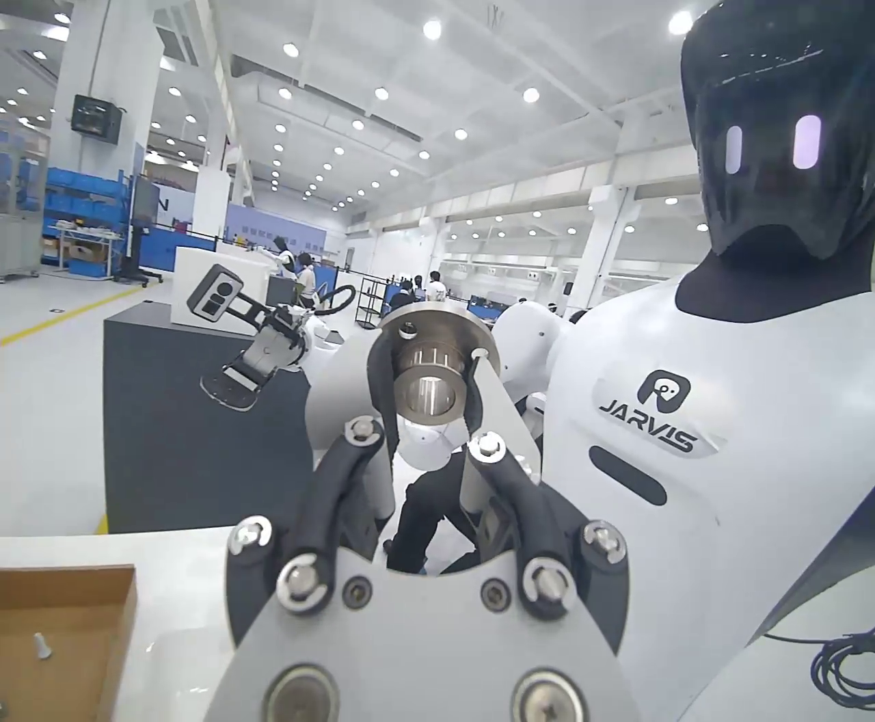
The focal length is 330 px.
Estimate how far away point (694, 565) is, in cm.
22.2
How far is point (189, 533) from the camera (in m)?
0.560
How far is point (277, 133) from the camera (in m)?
6.245
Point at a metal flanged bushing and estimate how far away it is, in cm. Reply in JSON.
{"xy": [435, 339], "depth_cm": 13.0}
